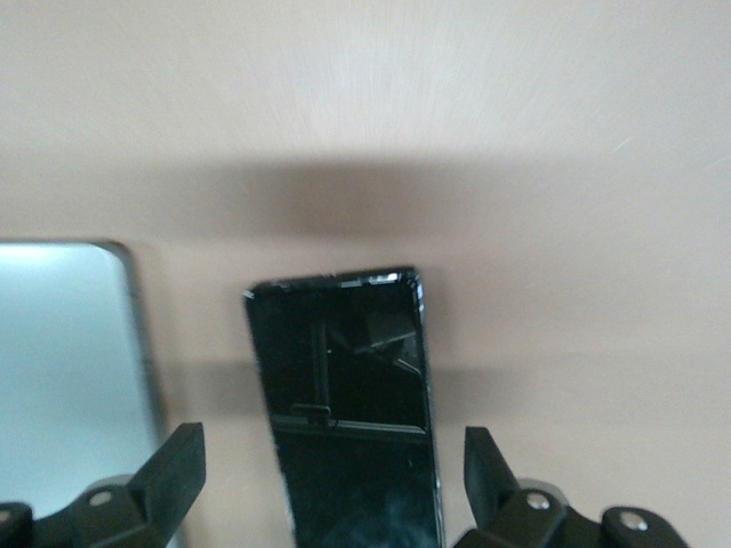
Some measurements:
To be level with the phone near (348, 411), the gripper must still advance 0.6 inches.
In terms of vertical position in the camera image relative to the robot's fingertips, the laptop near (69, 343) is further up.
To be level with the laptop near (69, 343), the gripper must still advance 0.9 inches.
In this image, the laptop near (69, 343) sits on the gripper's left.
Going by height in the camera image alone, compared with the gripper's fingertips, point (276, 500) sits lower.
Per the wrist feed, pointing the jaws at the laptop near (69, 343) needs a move up.
